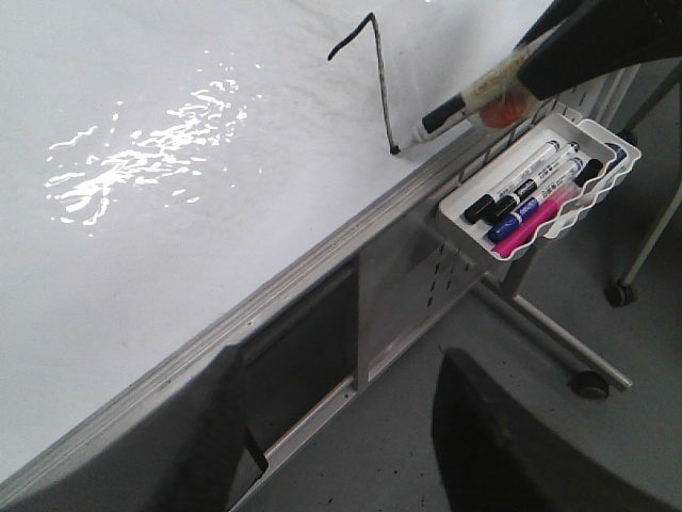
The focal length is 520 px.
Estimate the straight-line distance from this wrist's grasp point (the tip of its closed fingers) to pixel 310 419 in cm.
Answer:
56.8

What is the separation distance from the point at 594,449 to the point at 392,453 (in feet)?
1.297

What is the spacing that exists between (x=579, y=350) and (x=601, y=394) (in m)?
0.098

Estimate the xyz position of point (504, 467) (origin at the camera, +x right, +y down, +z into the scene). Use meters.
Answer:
(0.023, 0.033, 0.075)

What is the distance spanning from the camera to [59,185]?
0.774 feet

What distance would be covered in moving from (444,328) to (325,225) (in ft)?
3.071

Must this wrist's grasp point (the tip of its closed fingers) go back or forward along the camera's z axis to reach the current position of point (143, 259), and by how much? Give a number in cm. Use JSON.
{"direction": "forward", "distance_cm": 14.2}

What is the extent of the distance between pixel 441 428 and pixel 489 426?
0.083ft

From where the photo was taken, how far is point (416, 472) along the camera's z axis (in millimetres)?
1014

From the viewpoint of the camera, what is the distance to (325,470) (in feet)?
3.326

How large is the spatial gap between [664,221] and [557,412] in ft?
1.439

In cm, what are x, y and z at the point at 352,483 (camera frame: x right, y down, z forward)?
(2.0, 47.1, 100.1)

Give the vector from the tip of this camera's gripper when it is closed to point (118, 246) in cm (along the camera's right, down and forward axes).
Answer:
(-10.6, -2.7, 13.6)

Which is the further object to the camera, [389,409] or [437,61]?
[389,409]

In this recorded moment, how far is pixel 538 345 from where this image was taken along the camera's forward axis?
1.169m

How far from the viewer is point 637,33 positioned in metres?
0.234

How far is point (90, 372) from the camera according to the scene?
0.250 m

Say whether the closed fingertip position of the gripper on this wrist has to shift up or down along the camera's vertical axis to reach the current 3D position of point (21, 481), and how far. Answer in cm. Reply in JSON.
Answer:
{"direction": "down", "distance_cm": 7.8}

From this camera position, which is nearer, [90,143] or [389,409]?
[90,143]

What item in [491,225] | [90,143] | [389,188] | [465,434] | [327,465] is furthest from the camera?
[327,465]

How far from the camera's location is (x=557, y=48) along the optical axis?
252mm

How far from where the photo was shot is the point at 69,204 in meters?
0.239

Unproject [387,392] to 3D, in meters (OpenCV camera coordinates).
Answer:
(0.095, 0.329, 1.104)

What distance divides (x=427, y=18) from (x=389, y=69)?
4.4 cm

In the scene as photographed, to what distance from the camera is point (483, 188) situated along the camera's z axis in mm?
527

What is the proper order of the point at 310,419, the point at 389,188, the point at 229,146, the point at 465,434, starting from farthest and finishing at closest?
the point at 310,419 → the point at 389,188 → the point at 229,146 → the point at 465,434

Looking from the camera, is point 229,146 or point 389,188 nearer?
point 229,146
